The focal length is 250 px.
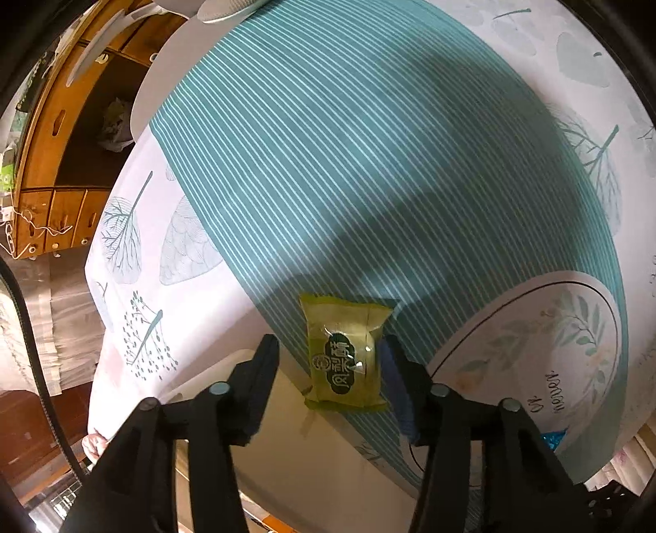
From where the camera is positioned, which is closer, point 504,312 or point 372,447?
point 504,312

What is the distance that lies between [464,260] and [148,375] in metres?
0.305

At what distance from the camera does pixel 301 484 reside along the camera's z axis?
3.67 inches

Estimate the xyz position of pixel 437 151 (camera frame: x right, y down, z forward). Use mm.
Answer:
(57, -65, 110)

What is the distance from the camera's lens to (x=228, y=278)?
15.4 cm

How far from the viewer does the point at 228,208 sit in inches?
5.67

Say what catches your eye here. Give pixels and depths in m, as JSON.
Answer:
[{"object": "teal white-striped tablecloth", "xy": [349, 144], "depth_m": 0.120}]

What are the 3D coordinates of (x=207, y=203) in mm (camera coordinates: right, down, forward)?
(-78, -49, 147)

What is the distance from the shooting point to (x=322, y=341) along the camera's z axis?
0.129 m

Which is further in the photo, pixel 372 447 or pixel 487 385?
pixel 372 447

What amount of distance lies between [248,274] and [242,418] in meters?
0.095

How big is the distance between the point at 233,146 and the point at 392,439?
0.224m

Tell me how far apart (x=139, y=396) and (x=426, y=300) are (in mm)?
342

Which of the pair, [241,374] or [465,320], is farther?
[465,320]

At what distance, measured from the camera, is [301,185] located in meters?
0.131

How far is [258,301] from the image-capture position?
151 millimetres

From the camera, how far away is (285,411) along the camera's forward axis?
0.412 feet

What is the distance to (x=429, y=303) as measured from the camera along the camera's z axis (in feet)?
0.414
